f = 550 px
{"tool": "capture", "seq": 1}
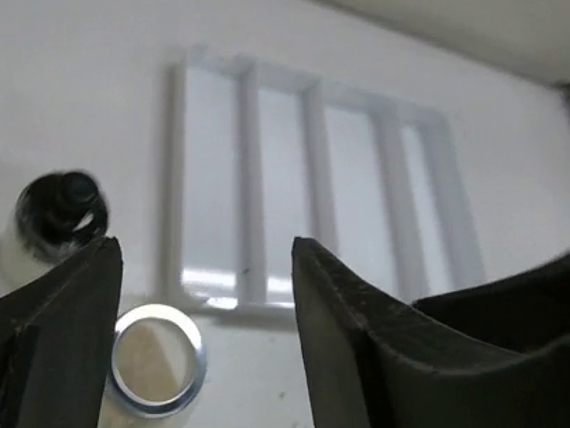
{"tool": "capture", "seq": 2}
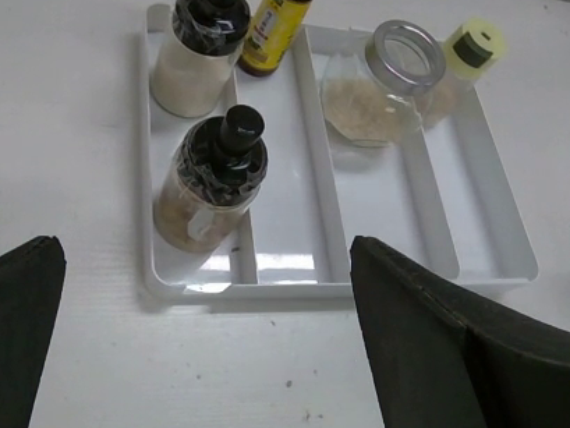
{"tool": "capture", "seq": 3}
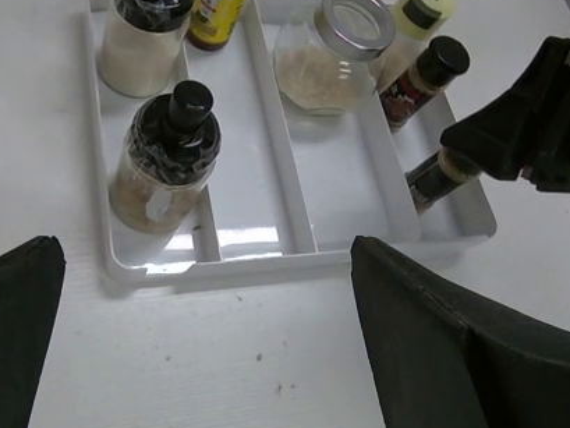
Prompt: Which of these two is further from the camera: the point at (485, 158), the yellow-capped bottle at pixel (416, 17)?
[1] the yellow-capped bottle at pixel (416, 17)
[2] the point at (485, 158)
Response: 1

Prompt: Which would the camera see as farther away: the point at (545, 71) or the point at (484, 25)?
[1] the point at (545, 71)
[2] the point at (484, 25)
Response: 2

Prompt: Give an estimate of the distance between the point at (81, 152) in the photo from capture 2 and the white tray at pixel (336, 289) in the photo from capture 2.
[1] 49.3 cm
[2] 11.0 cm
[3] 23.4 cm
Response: 3

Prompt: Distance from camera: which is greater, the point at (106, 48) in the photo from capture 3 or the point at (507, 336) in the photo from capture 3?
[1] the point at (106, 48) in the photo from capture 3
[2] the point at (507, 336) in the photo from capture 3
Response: 1

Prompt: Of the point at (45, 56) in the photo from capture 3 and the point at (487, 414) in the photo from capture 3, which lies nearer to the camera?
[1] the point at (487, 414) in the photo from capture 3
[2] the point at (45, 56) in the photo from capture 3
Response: 1

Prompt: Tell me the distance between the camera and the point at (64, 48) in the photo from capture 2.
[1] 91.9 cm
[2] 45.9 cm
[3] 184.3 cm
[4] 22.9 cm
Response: 2

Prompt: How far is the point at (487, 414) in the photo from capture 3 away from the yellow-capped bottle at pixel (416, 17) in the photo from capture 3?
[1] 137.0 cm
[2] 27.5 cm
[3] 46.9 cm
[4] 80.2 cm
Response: 3

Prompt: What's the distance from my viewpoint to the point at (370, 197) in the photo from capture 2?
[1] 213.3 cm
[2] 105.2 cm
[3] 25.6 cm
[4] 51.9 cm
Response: 4

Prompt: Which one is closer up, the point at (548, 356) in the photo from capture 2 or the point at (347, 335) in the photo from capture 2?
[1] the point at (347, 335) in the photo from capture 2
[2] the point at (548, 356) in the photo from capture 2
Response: 2

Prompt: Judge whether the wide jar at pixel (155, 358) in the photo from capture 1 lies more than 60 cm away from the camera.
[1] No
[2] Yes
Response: 1

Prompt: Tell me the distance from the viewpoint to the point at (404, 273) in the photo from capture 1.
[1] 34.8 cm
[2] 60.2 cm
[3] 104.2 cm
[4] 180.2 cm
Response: 2

